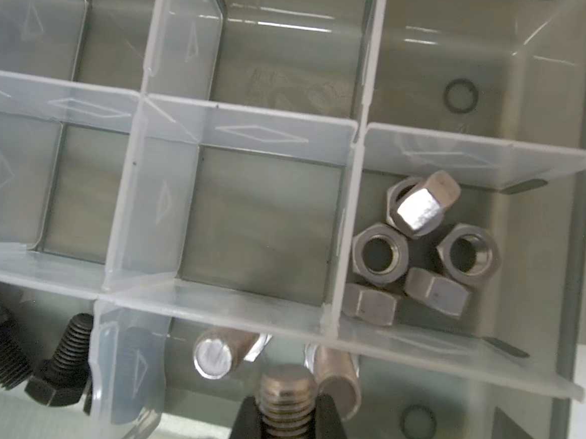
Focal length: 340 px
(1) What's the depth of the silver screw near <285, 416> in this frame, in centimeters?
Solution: 7.6 centimeters
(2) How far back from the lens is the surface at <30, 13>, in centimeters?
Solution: 14.0 centimeters
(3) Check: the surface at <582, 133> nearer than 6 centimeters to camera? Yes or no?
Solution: No
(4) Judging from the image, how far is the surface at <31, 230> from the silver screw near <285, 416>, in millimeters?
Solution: 153 millimeters
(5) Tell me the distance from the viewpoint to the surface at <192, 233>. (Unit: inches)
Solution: 6.3 inches
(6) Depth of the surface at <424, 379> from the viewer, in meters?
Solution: 0.150 meters
